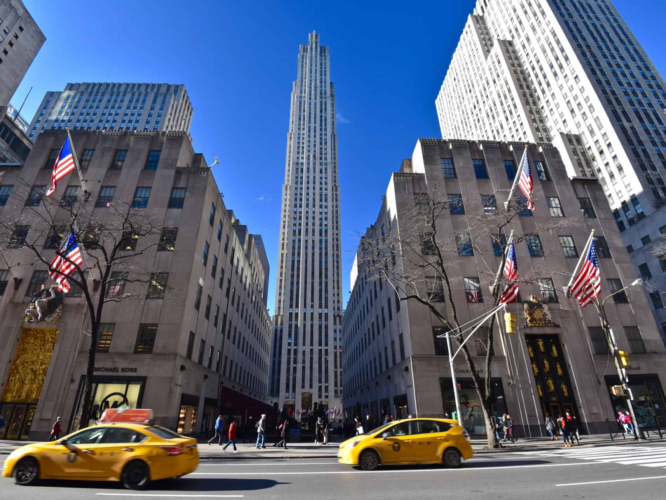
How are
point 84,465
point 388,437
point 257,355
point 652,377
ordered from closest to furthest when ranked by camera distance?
point 84,465
point 388,437
point 652,377
point 257,355

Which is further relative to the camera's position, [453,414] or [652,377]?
[652,377]

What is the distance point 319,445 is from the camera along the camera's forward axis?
79.9 feet

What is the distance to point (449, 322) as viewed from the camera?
2850cm

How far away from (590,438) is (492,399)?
6.28m

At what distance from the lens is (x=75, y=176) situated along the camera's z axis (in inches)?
1327

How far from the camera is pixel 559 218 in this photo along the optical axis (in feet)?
113

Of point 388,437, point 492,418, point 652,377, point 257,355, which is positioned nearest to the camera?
point 388,437

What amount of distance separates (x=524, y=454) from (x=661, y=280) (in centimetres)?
5079

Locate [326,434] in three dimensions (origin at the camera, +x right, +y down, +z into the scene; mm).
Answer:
(-511, 13227, 24185)

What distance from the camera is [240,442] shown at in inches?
1106

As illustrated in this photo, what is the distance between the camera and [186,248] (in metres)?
30.2

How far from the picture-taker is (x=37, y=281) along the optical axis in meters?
28.7

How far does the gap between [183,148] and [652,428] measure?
49826 mm

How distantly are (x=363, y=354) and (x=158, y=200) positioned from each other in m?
34.6

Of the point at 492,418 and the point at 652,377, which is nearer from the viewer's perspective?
the point at 492,418

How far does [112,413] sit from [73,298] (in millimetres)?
19438

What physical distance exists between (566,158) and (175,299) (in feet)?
264

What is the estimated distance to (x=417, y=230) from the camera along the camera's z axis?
103ft

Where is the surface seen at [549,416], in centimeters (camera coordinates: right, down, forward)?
(1647, 1272, 2623)

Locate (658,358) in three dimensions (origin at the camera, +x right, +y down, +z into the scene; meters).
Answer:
(27.74, 9.24, 29.69)

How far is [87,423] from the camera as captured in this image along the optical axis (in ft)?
63.3

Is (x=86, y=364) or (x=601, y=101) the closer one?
(x=86, y=364)
